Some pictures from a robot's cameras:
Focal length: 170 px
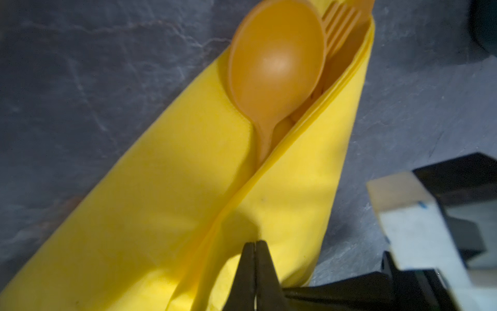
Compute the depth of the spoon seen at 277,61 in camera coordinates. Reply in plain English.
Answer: Estimated at 0.070 m.
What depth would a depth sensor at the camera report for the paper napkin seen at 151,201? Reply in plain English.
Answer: 0.073 m or so.
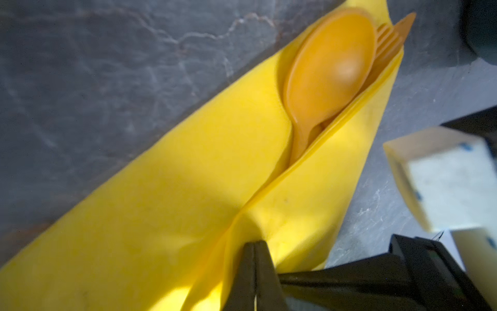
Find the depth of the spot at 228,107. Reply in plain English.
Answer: It's about 0.069 m away.
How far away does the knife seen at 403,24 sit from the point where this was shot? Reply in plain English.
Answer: Approximately 0.101 m.
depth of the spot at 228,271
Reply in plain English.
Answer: I'd estimate 0.084 m.
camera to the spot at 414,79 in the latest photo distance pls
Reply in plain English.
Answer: About 0.134 m from the camera.
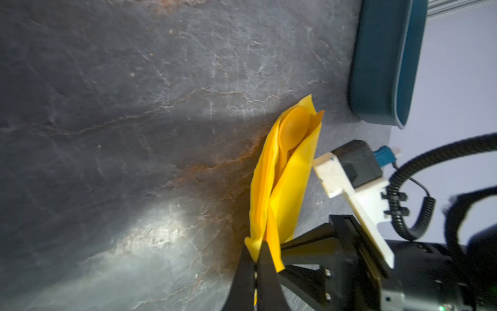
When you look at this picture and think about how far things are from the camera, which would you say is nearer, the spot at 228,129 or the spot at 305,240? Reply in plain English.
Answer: Going with the spot at 228,129.
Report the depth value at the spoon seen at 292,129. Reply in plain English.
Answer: Depth: 0.176 m.
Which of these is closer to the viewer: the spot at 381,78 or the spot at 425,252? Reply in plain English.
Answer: Looks like the spot at 425,252.
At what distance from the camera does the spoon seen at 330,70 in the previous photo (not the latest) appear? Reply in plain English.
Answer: The camera is 0.078 m from the spoon seen at 330,70 in the previous photo (not the latest).
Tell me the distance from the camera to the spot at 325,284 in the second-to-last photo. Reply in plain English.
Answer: About 0.104 m from the camera.
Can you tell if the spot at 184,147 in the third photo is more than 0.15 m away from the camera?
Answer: no
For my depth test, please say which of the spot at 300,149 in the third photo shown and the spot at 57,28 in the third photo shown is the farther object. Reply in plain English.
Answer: The more distant is the spot at 300,149 in the third photo shown.
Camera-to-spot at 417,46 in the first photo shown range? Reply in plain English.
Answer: The spot at 417,46 in the first photo shown sits about 0.124 m away.
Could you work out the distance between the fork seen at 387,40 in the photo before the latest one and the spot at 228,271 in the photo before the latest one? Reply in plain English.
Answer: The distance is about 0.133 m.
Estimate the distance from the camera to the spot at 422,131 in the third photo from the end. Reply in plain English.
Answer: It's 0.172 m away.
